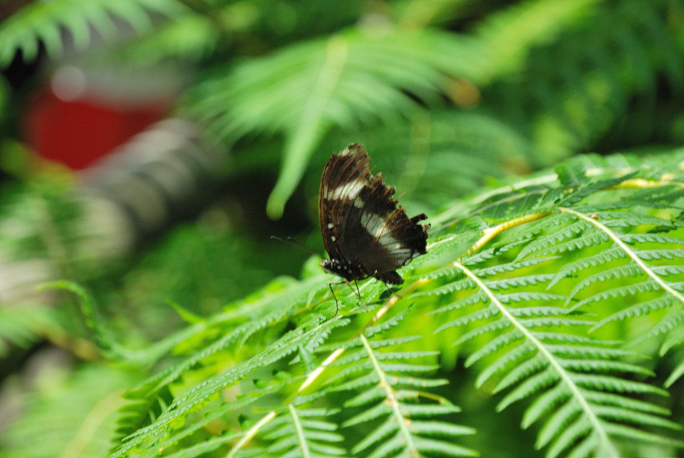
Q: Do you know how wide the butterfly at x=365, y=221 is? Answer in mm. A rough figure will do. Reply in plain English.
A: It's about 44 mm across.
